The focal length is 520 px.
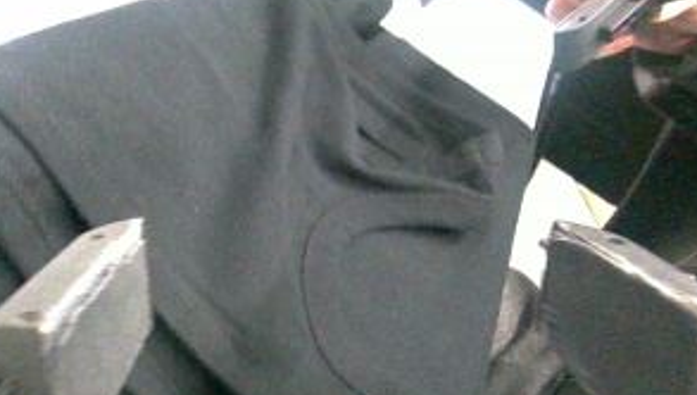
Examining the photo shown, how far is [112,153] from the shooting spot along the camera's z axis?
15.9 cm

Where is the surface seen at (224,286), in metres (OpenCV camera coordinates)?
(-0.044, 0.031, 0.177)

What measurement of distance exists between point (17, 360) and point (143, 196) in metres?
0.11

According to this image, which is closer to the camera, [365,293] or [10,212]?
[10,212]

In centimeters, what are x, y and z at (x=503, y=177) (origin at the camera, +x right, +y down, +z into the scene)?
(9.2, -1.2, 32.1)

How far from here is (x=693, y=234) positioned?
49.7cm

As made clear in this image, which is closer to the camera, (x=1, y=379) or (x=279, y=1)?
(x=1, y=379)

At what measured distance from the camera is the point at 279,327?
0.592 feet

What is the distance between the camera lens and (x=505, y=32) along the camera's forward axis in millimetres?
485

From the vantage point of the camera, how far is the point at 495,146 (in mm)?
341

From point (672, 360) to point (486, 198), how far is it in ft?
0.74

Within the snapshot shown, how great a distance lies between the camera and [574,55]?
237 mm

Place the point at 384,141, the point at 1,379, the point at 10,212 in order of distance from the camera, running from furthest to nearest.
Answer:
the point at 384,141, the point at 10,212, the point at 1,379

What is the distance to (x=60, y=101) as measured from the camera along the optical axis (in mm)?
149

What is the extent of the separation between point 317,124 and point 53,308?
0.20 meters

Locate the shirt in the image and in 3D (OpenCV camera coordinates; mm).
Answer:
(272,205), at (-31, 3, 207)

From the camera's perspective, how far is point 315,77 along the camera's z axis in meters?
0.25

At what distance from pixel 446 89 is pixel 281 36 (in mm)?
147
